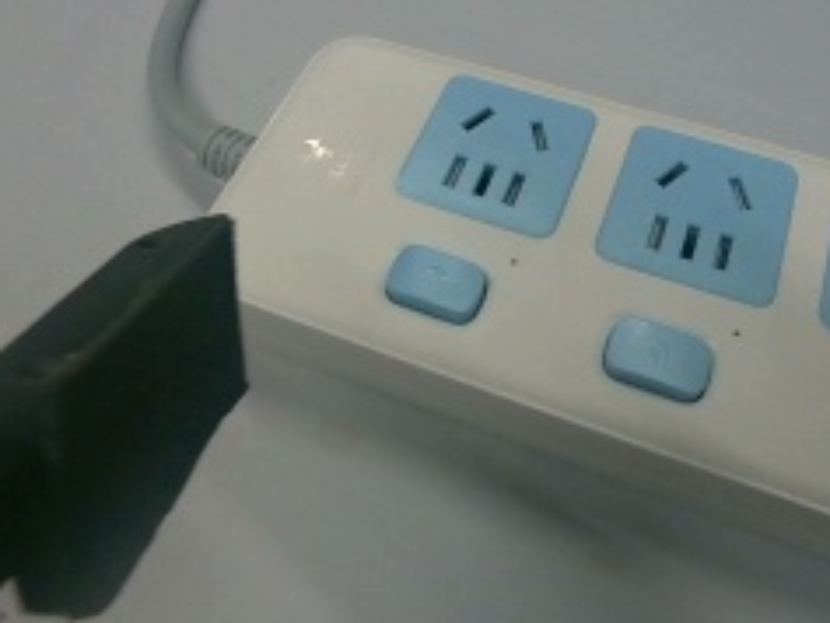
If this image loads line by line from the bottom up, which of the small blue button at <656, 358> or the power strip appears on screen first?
The small blue button.
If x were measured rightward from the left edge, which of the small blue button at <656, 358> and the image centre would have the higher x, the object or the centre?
The object.
